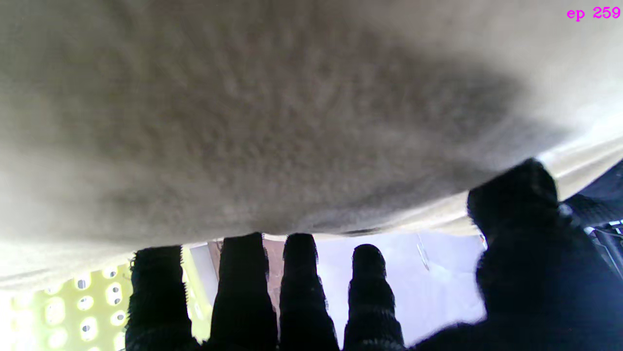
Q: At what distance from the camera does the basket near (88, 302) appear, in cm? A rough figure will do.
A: roughly 20 cm
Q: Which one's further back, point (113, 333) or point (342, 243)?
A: point (342, 243)
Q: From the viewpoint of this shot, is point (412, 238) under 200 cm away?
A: yes
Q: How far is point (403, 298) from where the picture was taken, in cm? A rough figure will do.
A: roughly 71 cm
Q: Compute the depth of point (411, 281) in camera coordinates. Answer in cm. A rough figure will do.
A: roughly 74 cm
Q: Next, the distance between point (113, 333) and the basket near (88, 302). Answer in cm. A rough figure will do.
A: roughly 3 cm
